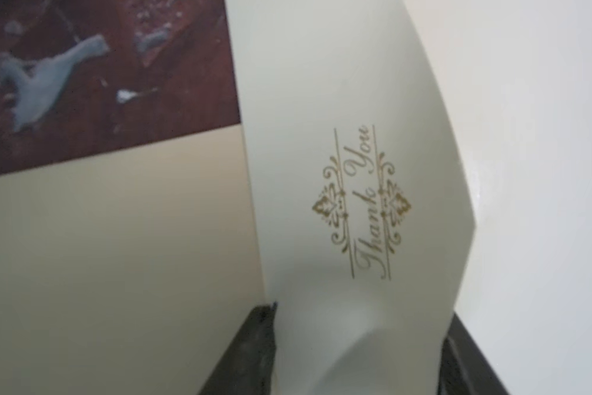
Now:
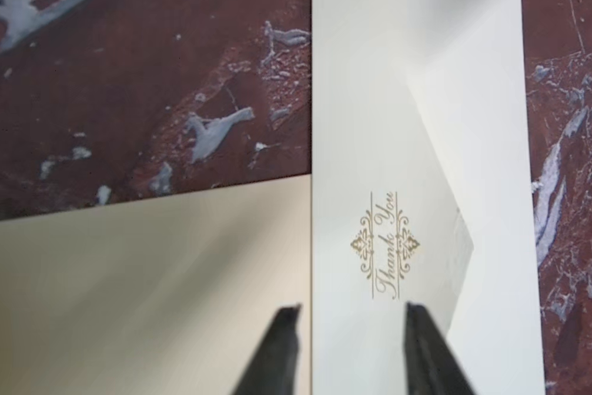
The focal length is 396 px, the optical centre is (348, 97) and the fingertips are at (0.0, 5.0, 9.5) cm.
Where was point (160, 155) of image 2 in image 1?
out of view
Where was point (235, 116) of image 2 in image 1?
[76, 51]
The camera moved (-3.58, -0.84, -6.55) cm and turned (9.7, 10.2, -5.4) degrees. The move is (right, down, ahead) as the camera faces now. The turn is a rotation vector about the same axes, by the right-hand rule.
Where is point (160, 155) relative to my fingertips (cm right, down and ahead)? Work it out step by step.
Match in image 1: out of view, so can't triangulate
Depth by eye ≈ 13.5 cm
Right of the camera ≈ -6.4 cm
Down from the camera ≈ 1.8 cm
Offset = (right, down, depth) - fingertips = (-6.4, 1.8, 13.5) - (0.0, 5.0, 9.5) = (-6.4, -3.2, 4.0) cm
Would closing now pinch that exact spot? no
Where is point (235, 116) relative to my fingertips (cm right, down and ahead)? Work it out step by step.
Match in image 1: (76, 51)
Lens distortion: small
With the camera's turn undone = (76, 51) rotated by (-9.7, -10.2, 5.4) degrees = (-36, 84)
Shift in x = -36 - 235 = -271 px
Pixels from centre = -36 - 348 = -384 px
Depth = (focal length · move right - pixels from centre · move ahead) / shift = (396 · (-3.58) - (-384) · (-6.55)) / (-271) = (-1417.68 - 2515.2) / (-271) = -3932.88 / (-271) = 14.5 cm
Right of the camera = (x - centre x) · depth / focal length = (235 - 348) · 14.5 / 396 = -4.1 cm
Down from the camera = (y - centre y) · depth / focal length = (116 - 97) · 14.5 / 396 = 0.7 cm
Offset = (right, down, depth) - fingertips = (-4.1, 0.7, 14.5) - (0.0, 5.0, 9.5) = (-4.1, -4.3, 5.0) cm
Would closing now pinch that exact spot? no
